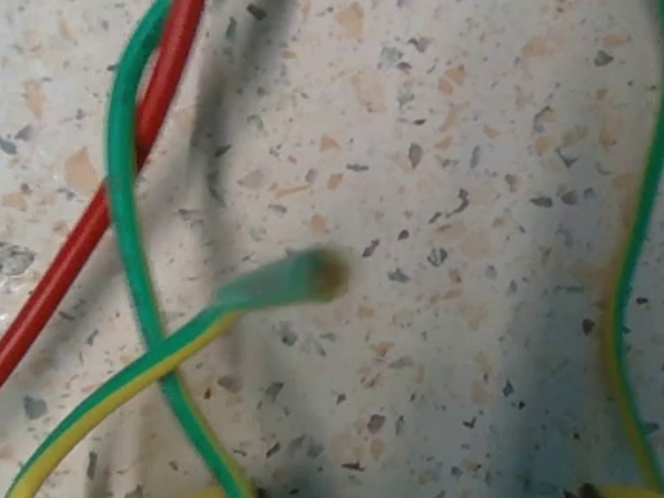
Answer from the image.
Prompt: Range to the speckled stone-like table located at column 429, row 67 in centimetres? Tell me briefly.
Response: 9.4 centimeters from the camera.

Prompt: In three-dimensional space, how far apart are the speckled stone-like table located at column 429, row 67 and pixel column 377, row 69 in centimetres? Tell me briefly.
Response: Straight line: 0.7 centimeters.

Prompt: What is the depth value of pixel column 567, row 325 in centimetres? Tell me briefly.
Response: Maybe 10.1 centimeters.

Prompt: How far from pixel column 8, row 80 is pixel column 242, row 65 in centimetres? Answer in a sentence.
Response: It comes to 2.7 centimeters.

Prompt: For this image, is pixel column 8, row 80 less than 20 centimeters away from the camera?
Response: yes

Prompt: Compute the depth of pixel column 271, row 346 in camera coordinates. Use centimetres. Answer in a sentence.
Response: It's roughly 9.8 centimeters from the lens.

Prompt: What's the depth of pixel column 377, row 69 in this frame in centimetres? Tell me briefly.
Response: 9.4 centimeters or so.

